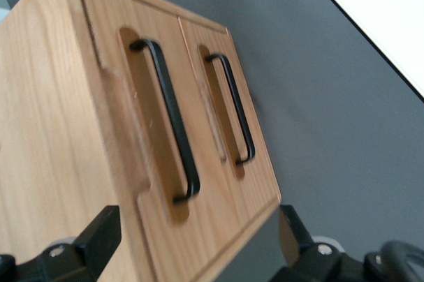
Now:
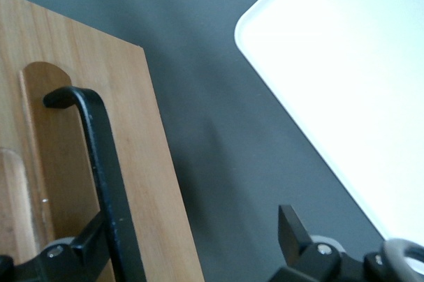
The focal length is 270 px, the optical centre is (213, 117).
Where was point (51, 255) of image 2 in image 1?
on the gripper
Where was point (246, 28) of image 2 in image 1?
out of view
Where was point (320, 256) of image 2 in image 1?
on the gripper
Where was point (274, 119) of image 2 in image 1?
[349, 39]
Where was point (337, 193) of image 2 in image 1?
[409, 97]
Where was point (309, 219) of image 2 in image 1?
[381, 122]
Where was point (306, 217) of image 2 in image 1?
[379, 121]
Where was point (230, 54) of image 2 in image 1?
out of view
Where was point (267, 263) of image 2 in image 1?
[341, 163]
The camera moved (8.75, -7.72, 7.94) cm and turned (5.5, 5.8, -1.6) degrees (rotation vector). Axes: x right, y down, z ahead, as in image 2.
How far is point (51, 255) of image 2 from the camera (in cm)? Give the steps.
Match in image 1: it moves with the camera, so can't triangulate
Estimated depth ≈ 9.6 cm
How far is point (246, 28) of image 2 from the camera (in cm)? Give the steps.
Match in image 1: out of view, so can't triangulate
Estimated depth ≈ 37.7 cm
